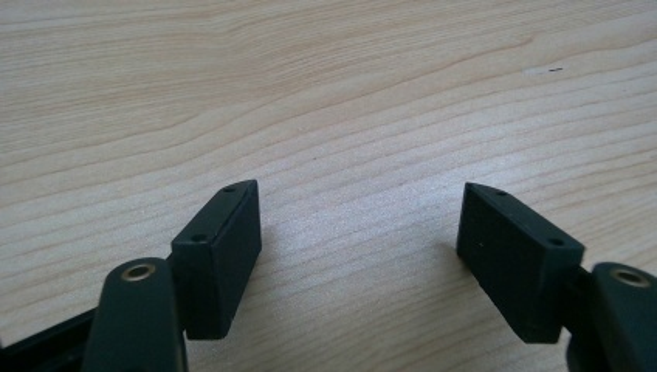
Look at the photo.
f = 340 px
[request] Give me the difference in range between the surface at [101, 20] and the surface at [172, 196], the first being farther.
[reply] about 1.8 inches
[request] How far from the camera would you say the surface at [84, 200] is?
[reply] about 4.5 inches
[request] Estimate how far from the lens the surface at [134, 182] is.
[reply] about 4.7 inches
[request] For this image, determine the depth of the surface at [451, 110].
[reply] about 5.4 inches
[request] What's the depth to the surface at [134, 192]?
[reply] about 4.6 inches
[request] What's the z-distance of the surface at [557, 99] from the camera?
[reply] about 5.6 inches
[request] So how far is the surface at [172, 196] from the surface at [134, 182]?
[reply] about 0.6 inches
